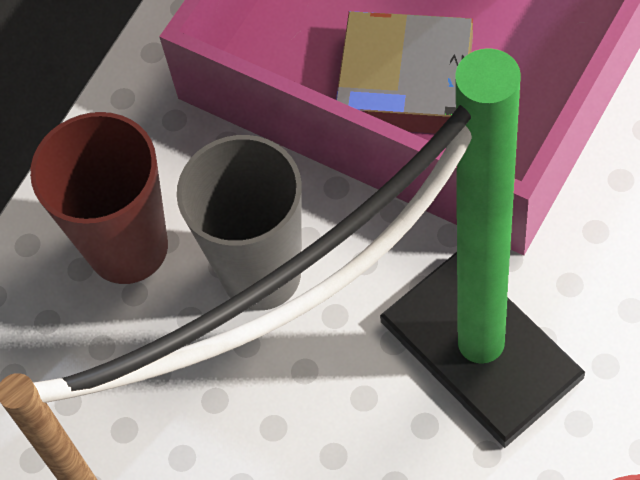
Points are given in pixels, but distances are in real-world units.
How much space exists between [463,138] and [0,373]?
404 millimetres

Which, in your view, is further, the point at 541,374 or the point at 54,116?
the point at 54,116

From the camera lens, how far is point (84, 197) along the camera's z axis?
99.0 centimetres

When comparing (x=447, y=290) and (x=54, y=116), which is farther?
(x=54, y=116)

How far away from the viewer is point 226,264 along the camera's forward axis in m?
0.915

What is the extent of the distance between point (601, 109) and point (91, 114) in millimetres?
330

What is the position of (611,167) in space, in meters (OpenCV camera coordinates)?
(0.189, -0.047, 1.013)

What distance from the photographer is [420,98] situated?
1.015 meters

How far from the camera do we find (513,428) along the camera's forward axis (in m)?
0.923

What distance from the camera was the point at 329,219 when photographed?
101.3cm

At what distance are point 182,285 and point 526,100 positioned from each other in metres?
0.258

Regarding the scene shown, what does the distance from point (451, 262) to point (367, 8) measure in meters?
0.209

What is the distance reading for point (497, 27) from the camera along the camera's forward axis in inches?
41.94

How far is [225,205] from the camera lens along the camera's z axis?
962 mm

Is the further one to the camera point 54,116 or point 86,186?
point 54,116

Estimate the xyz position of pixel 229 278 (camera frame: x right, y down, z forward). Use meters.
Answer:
(-0.054, 0.023, 0.940)

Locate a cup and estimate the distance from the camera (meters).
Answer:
[244, 207], 0.972 meters

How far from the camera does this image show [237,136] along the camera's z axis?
0.914m
